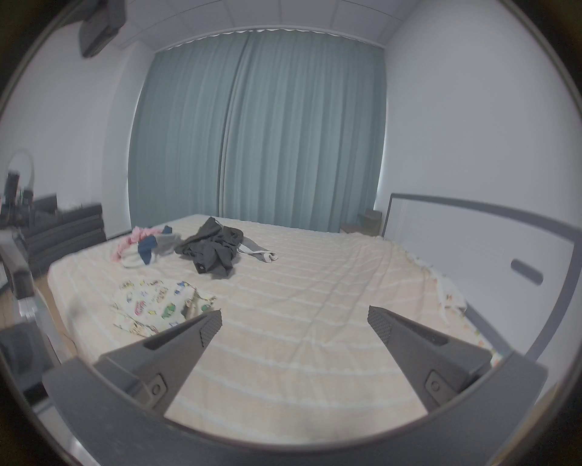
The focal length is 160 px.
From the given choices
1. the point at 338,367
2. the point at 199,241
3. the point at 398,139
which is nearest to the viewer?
the point at 338,367

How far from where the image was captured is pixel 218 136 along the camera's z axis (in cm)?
145.6

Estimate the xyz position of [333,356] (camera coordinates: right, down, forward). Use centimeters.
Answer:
(10.2, 28.9, 30.3)

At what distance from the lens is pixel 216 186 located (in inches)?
63.28

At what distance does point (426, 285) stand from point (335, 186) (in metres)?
1.387

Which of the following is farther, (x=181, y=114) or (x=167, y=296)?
(x=181, y=114)

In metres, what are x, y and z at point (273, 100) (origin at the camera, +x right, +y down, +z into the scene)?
(-0.181, -1.439, 1.383)

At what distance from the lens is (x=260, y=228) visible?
1325 millimetres

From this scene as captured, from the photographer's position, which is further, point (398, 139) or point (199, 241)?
point (398, 139)

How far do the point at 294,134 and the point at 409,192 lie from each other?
1226mm

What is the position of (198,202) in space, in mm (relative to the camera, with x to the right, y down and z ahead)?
(-1092, -362, 1677)

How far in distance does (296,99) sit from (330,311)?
1.895 m

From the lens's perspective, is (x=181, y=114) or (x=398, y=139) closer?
(x=398, y=139)

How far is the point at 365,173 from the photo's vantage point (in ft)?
5.271

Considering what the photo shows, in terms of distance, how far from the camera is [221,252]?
0.571 meters

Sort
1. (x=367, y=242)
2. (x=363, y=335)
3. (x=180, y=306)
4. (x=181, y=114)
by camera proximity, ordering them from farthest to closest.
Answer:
(x=181, y=114)
(x=367, y=242)
(x=363, y=335)
(x=180, y=306)

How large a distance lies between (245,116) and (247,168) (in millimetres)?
584

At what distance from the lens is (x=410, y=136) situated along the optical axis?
3.245ft

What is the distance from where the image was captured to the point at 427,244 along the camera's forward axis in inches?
29.86

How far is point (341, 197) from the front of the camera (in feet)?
5.577

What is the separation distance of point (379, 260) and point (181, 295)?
79.5cm

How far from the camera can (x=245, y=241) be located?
34.68 inches

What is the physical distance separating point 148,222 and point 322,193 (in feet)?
7.703
